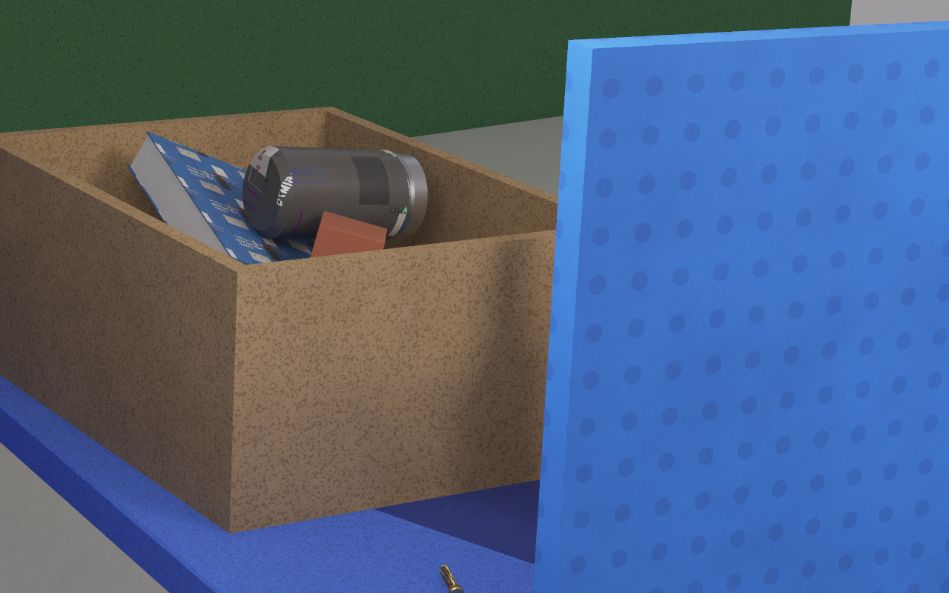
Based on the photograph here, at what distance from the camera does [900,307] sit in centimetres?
127.4

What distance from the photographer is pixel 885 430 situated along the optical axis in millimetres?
1290

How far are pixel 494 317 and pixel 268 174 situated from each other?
0.711 ft

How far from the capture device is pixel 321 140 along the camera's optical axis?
2.092 meters

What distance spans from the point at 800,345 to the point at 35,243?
77.8 centimetres

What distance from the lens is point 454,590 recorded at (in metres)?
1.581

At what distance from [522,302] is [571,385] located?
56.2 cm

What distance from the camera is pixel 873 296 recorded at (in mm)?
1263

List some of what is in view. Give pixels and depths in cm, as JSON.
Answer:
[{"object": "bolt", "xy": [450, 580], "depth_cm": 159.6}]

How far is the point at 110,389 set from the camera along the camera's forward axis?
179.5cm

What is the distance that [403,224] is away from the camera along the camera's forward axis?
190.8 cm

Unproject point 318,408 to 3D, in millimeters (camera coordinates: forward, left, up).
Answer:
(1682, 98, -71)

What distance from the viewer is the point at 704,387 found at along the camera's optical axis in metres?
1.227

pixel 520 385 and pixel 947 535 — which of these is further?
pixel 520 385

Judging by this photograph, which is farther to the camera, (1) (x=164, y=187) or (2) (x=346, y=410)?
(1) (x=164, y=187)

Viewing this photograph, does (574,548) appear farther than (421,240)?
No

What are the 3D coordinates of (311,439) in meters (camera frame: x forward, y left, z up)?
(1.686, 0.103, -0.091)

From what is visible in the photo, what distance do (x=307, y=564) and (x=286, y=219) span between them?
0.307m
